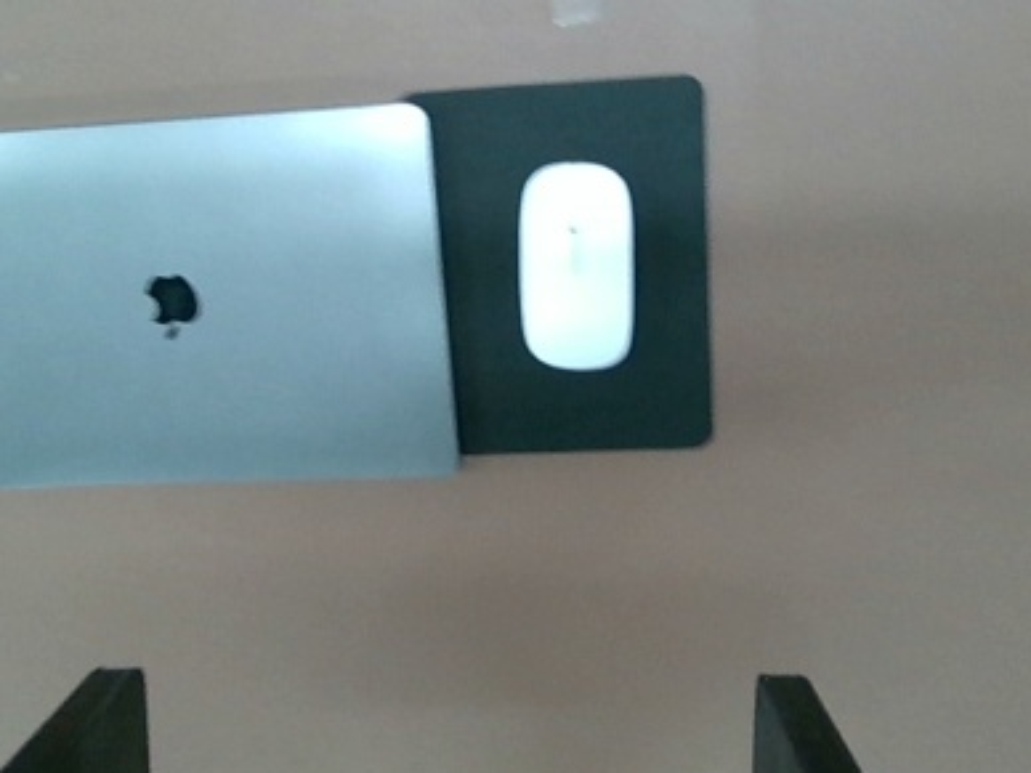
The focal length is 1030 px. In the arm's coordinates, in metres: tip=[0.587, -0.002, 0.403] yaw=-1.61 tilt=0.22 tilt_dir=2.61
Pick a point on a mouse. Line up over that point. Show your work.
Mouse: at (577, 205)
Going straight down, the gripper lands at: (577, 211)
Error right in the image ≈ 0.000 m
Error up in the image ≈ 0.003 m
Image right, in the arm's axes = (cos(yaw), sin(yaw)) = (cos(-1.61), sin(-1.61)) = (-0.039, -0.999)
Image up, in the arm's axes = (-sin(yaw), cos(yaw)) = (0.999, -0.039)
Move = error right × image right + error up × image up = 0.000 × (-0.039, -0.999) + 0.003 × (0.999, -0.039) = (0.003, 0.000) m
Goal = tip + move = (0.587, -0.002) + (0.003, 0.000) = (0.590, -0.002) m
Distance to move = √(0.003² + 0.000²) = 0.003 m
Already lined up (within 0.02 m)? 0.003 < 0.02, so yes
